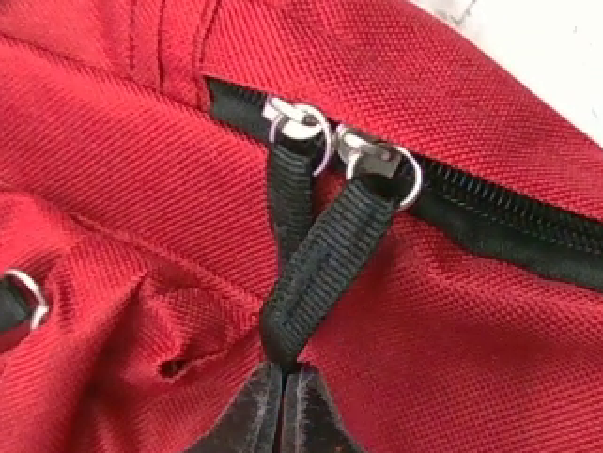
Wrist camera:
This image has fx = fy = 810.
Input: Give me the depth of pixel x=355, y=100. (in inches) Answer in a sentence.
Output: Pixel x=355, y=100 is at a depth of 5.7 inches.
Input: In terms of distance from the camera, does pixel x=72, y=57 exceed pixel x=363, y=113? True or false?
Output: true
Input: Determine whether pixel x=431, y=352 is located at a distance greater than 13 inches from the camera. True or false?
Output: false
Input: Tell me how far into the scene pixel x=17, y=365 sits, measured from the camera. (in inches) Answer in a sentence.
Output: The distance between the lens and pixel x=17, y=365 is 6.5 inches.
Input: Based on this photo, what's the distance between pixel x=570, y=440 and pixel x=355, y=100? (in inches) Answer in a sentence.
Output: Pixel x=570, y=440 and pixel x=355, y=100 sit about 2.8 inches from each other.
